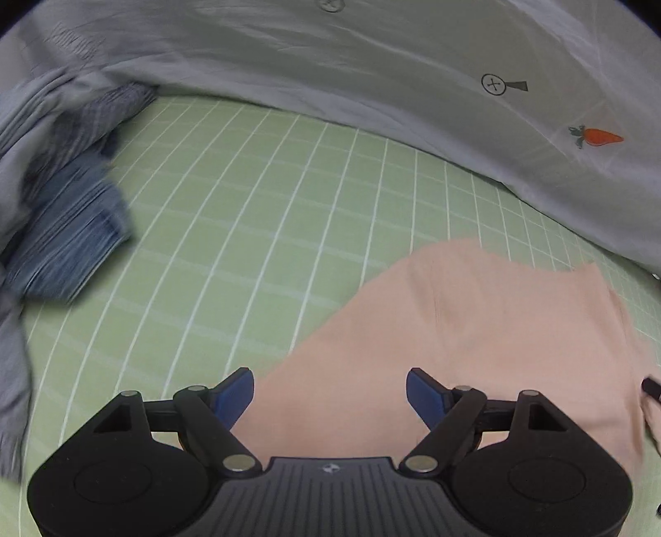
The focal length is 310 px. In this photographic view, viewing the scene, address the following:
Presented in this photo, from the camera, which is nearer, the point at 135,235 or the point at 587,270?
the point at 135,235

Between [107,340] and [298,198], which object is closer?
[107,340]

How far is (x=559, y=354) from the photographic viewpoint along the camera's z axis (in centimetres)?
20.5

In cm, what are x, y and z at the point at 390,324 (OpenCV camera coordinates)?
(4.3, 1.9, 21.0)

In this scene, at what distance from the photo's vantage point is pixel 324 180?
27.1cm

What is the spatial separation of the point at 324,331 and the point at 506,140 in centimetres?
31.4

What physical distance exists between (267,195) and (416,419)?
0.703 feet

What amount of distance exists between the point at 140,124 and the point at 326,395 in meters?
0.402

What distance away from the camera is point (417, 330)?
209mm

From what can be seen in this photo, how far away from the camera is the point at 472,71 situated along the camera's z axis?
230 millimetres

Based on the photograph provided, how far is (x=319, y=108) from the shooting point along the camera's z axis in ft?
1.070

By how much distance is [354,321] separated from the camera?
0.681 feet

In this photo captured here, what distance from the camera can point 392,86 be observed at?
0.940 ft

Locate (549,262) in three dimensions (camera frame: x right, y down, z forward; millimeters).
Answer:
(231, -35, 259)

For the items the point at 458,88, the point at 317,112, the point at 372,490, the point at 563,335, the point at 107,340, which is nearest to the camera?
the point at 372,490

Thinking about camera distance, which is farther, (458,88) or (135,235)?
(458,88)

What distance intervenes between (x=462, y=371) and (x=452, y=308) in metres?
0.050

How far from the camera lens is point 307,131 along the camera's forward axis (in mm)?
308

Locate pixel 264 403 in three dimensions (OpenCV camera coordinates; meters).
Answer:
(-0.040, 0.065, 0.176)

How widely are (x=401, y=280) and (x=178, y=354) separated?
0.169 metres

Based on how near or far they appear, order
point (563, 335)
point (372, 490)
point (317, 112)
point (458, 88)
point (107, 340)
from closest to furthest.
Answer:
point (372, 490) < point (107, 340) < point (563, 335) < point (458, 88) < point (317, 112)

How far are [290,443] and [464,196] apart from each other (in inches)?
11.06

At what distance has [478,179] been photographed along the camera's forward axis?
308mm
